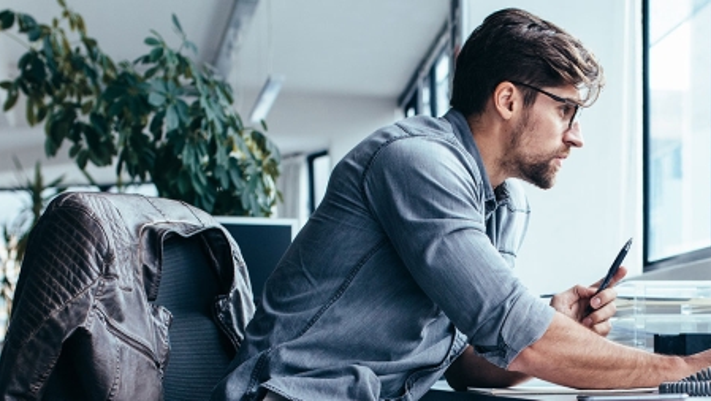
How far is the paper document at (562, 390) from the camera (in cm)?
186.5
